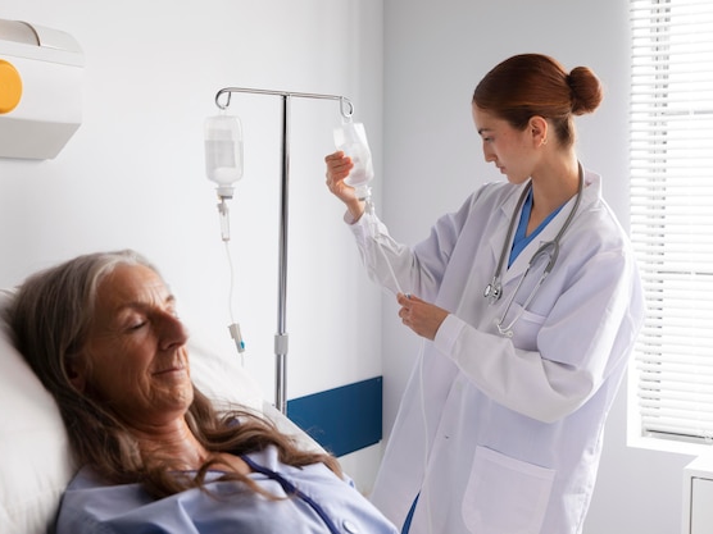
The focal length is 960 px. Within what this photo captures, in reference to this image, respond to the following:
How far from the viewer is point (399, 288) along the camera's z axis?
220 cm

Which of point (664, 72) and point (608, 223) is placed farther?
point (664, 72)

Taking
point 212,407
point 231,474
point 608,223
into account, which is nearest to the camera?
point 231,474

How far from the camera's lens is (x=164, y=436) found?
5.07 feet

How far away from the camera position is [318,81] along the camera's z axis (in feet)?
9.57

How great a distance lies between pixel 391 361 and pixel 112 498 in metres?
2.04

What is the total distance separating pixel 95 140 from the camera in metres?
2.14

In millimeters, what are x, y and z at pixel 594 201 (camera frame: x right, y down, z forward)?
(519, -143, 2089)

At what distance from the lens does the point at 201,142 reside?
246cm

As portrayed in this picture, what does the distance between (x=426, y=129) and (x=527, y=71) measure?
118cm

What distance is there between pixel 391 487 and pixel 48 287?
3.37 ft

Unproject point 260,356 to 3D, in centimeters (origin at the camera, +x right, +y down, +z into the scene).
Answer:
(-27, 25, 272)

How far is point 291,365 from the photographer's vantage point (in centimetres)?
285

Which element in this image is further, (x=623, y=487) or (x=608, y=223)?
(x=623, y=487)

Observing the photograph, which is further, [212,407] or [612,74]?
[612,74]

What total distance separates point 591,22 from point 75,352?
2017 millimetres

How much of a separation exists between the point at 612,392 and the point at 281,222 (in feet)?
2.79

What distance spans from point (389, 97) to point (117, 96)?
128cm

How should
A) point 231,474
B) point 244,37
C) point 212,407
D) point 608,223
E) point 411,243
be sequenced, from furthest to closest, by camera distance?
1. point 411,243
2. point 244,37
3. point 608,223
4. point 212,407
5. point 231,474

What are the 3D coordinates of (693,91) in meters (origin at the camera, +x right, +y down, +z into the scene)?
(0.98, -0.51, 2.80)

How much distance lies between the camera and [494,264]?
2.18 m

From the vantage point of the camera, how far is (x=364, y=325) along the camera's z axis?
10.6 ft

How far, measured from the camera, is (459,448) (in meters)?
2.12
